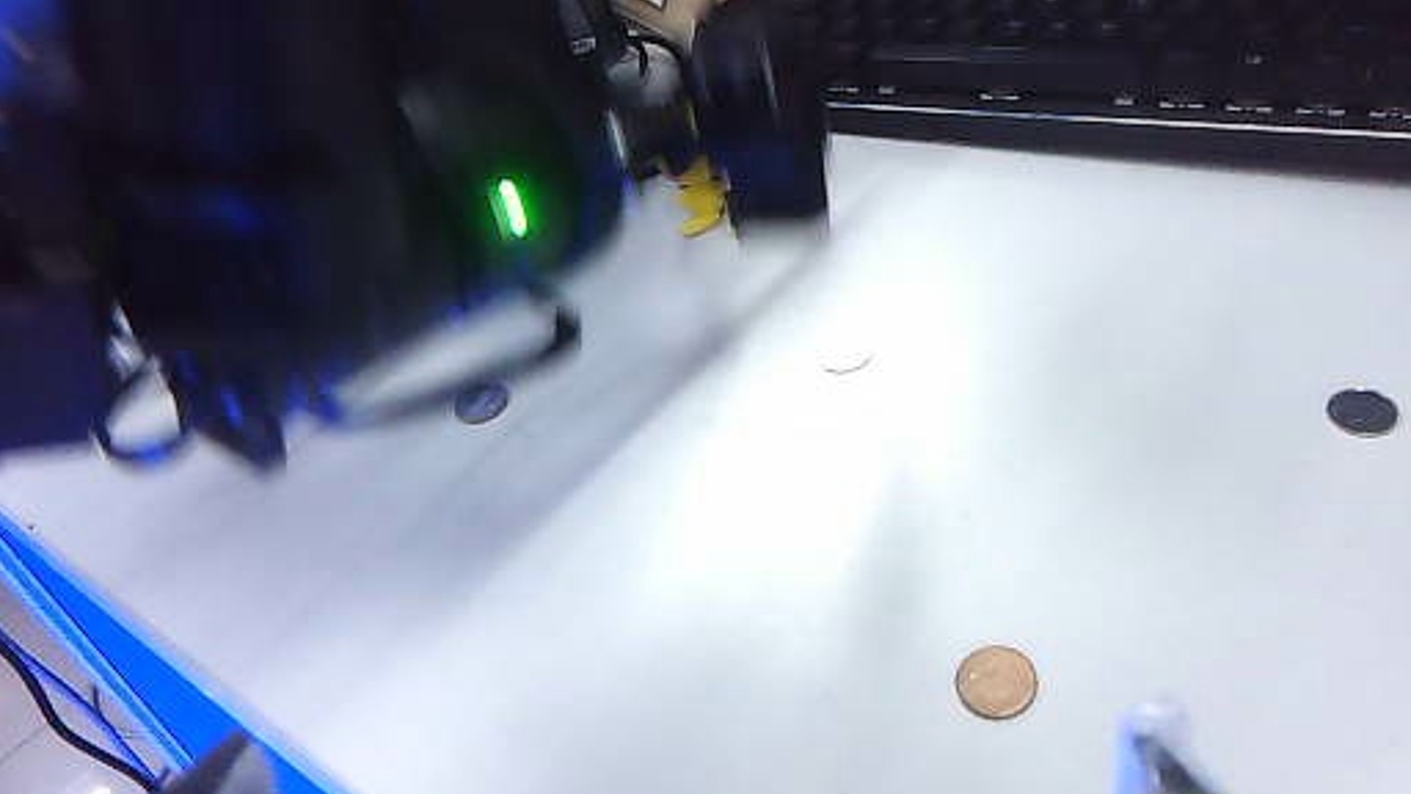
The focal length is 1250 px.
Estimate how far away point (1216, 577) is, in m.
0.330
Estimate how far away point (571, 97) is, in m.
0.310
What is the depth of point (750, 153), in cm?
31.3
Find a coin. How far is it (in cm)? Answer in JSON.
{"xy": [993, 682], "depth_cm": 31.8}
